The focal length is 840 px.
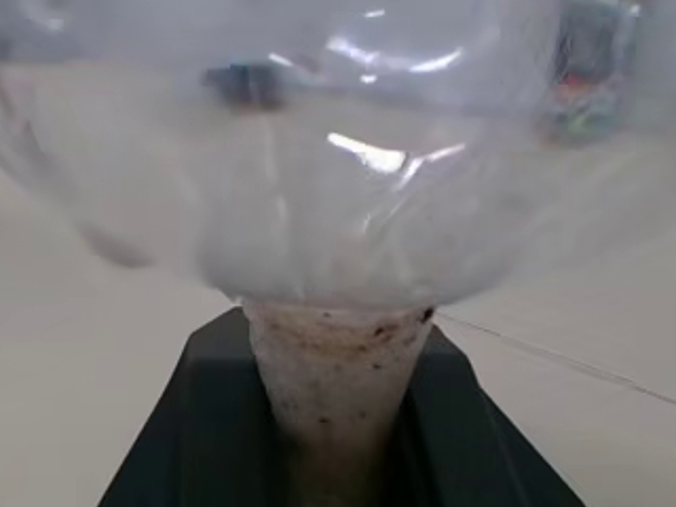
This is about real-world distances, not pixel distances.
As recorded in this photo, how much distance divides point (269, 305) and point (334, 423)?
0.62 inches

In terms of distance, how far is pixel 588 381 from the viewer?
20.3 centimetres

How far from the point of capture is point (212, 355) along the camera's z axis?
7.5 centimetres

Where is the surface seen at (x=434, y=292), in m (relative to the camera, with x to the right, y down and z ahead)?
(0.007, 0.003, 0.061)

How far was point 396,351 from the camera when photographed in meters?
0.067

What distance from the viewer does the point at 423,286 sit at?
0.195ft

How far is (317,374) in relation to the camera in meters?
0.065

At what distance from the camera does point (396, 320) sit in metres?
0.062

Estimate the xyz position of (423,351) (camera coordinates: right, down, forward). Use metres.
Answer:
(0.008, 0.009, 0.077)

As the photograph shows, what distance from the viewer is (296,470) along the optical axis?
71 mm

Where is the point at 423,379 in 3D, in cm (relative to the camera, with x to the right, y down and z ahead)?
(0.7, 1.1, 7.5)

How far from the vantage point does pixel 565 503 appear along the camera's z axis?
0.068 m

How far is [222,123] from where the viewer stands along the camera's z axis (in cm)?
6.6
